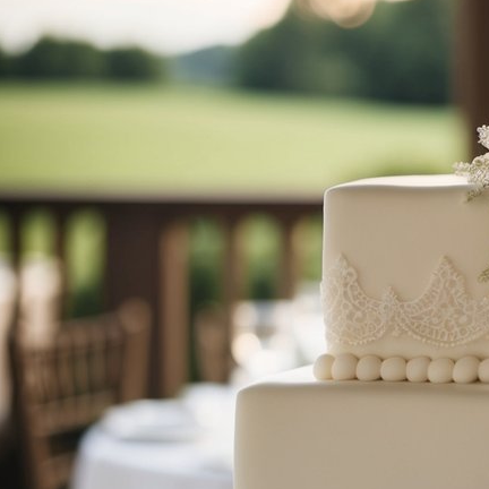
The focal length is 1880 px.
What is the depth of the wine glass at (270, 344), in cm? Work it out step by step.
Endpoints: (264, 301), (264, 379)
Actual span ~ 16.5 cm
Span in pixels = 379 - 301 = 78 px
Depth = focal length * actual span / span in pixels = 1880 * 16.5 / 78 = 397.7 cm
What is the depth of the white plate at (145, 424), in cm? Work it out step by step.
Endpoints: (101, 423), (197, 420)
Actual span ~ 21.5 cm
Span in pixels = sqrt((197 - 101)**2 + (423 - 420)**2) = 96 px
Depth = focal length * actual span / span in pixels = 1880 * 21.5 / 96 = 421.0 cm
